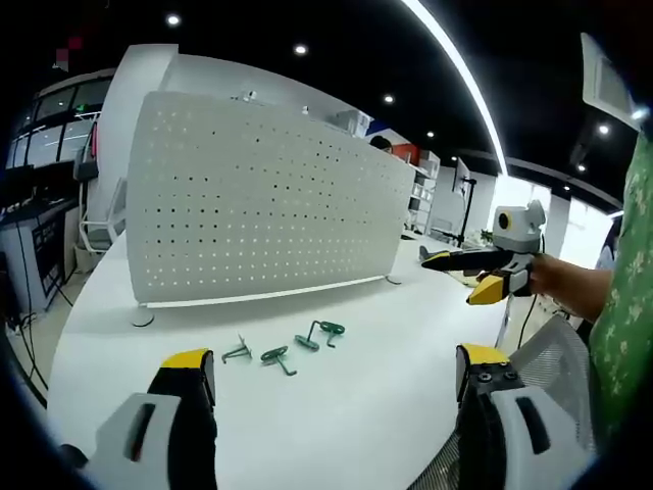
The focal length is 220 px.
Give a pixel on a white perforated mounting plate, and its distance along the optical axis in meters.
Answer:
[255, 194], 0.354 meters

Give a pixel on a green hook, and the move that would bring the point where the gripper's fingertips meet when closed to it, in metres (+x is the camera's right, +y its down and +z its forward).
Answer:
[278,358], offset (-0.075, 0.107, 0.153)

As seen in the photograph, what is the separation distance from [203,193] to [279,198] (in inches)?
5.56

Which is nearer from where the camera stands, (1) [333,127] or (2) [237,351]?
(2) [237,351]

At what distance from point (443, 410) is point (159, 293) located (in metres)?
0.495

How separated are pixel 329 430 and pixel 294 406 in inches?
2.02

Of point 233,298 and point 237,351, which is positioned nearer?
point 237,351

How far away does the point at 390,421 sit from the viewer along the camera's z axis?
19.9cm

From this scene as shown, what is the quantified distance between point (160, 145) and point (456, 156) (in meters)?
5.716

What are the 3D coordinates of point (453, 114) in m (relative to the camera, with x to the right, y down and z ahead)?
(2.161, -2.398, 2.823)

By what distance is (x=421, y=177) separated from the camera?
14.329 feet

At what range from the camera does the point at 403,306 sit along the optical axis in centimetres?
52.3

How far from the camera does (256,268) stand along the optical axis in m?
0.405

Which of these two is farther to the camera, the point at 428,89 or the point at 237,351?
the point at 428,89

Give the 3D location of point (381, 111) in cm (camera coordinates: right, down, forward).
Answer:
(91.3, -256.3, 334.0)

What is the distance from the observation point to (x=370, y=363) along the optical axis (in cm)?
30.6

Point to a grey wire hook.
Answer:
(237, 352)

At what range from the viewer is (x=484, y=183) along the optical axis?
14.689 ft

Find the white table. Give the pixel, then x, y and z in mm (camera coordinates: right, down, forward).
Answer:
(388, 409), at (73, 208, 217)

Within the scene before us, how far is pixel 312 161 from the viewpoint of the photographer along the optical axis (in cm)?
40.0

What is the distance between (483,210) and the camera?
176.78 inches
